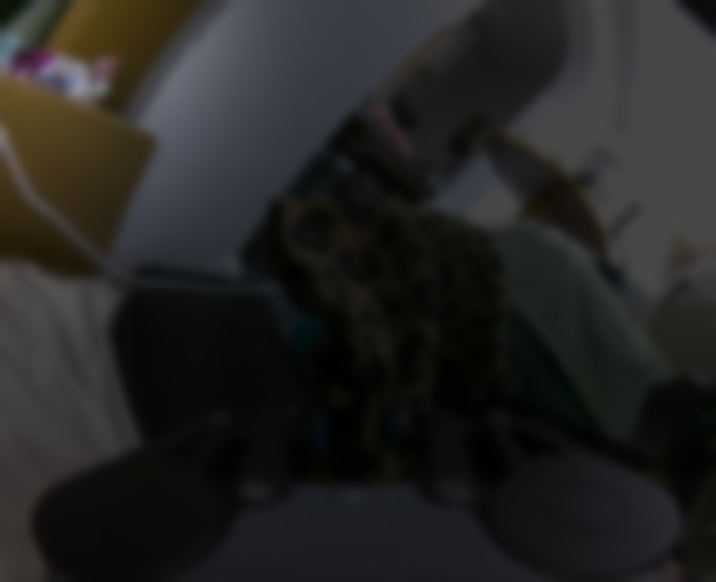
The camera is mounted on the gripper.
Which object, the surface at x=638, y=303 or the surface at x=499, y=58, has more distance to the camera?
I'd go with the surface at x=499, y=58.
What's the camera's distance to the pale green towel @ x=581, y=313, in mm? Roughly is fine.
About 336 millimetres.
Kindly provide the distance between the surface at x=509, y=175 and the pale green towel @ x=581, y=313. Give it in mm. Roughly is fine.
They're about 849 millimetres apart.
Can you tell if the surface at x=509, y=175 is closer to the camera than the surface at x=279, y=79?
No.
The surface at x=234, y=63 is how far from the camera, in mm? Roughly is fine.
Maybe 270 millimetres.
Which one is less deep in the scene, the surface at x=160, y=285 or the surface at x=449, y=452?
Pretty sure it's the surface at x=449, y=452.
